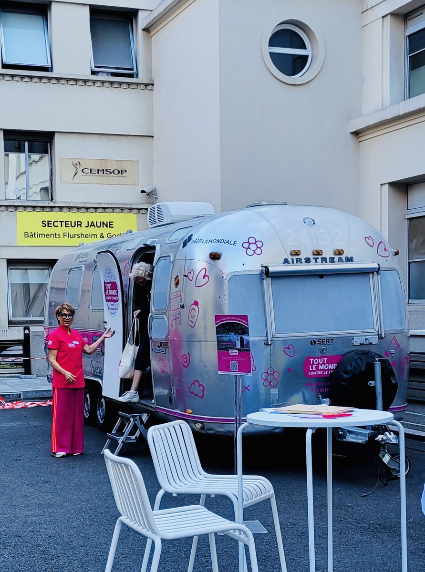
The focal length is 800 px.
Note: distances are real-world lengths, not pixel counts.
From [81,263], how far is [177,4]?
8291mm

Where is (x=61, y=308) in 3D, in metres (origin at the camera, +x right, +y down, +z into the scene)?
(-1.82, 0.27, 9.66)

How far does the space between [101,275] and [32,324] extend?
1048 cm

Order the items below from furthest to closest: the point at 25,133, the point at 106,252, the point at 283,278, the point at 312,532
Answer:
the point at 25,133
the point at 106,252
the point at 283,278
the point at 312,532

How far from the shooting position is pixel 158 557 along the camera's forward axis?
3.96 meters

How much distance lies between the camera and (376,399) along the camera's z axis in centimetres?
832

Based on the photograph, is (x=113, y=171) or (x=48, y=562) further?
(x=113, y=171)

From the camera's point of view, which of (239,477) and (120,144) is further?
(120,144)

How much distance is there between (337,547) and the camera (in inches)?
236

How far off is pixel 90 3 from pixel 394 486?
16.2 m

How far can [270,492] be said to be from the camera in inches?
203

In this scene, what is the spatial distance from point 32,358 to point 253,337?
38.3 feet

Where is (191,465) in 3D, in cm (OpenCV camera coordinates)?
(-14, 121, 537)

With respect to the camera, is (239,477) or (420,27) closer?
(239,477)

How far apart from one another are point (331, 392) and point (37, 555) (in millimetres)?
3851

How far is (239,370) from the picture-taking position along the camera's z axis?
23.8 feet

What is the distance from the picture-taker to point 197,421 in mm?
8594

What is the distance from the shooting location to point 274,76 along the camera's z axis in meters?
16.7

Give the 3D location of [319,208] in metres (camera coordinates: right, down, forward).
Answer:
(1.24, -0.90, 9.29)

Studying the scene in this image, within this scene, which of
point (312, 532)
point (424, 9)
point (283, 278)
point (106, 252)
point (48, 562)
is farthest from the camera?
point (424, 9)

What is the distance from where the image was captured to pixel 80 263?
13.0 metres

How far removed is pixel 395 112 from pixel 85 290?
7.00 meters

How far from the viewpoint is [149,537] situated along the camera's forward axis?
4.14m
